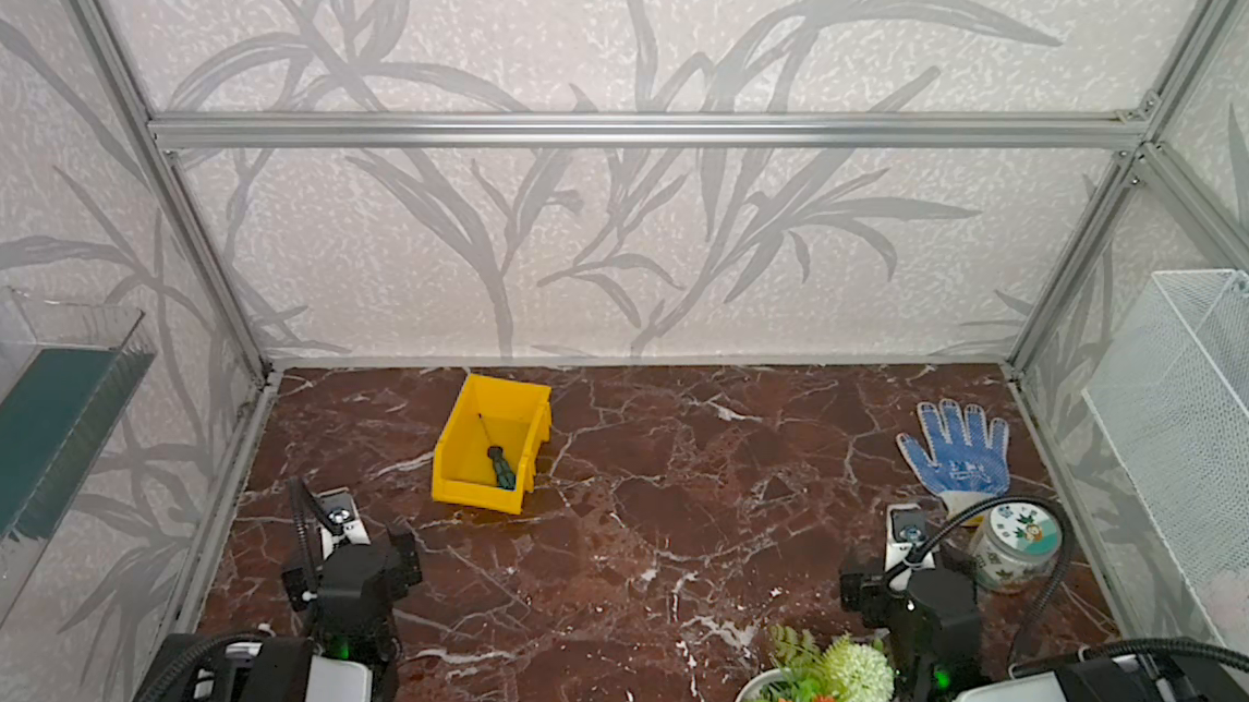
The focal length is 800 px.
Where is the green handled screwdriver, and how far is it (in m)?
(505, 474), 1.069 m
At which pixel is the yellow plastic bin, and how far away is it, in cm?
(486, 413), 116.9 cm
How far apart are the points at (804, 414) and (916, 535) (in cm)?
41.0
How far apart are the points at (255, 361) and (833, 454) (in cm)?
88.0
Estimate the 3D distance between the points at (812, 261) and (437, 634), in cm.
72.1
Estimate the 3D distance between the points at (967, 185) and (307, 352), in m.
0.99
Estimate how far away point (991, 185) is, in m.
1.06
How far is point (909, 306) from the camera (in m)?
1.22
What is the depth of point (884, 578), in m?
0.82
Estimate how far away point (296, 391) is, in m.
1.21
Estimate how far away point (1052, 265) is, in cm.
114.8
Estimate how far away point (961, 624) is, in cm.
70.3
